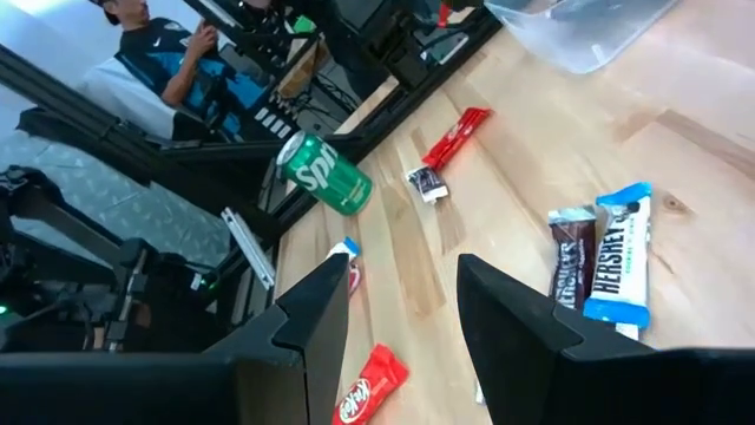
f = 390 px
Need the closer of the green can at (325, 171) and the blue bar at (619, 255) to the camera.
the blue bar
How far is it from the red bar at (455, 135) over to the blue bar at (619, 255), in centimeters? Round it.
24 cm
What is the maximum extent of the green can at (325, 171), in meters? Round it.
0.13 m
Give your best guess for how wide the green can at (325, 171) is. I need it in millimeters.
62 mm
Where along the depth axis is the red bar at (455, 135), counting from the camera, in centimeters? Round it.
43 cm
